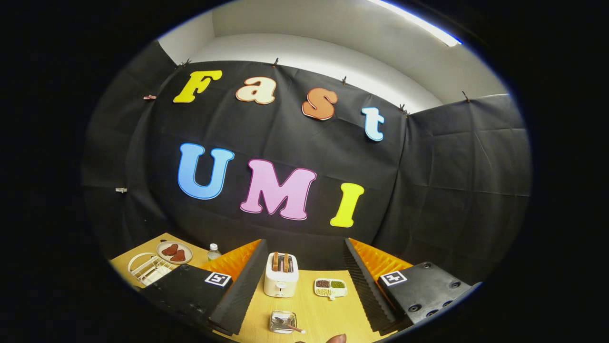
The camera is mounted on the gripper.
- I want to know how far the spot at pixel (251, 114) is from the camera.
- 711 mm.
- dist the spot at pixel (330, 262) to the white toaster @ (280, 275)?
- 520 mm.
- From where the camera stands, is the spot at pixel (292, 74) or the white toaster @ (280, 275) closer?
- The white toaster @ (280, 275).
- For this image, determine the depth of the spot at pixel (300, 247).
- 788 mm.
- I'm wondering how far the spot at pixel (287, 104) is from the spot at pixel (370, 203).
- 819 mm.
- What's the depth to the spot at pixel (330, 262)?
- 842 mm.
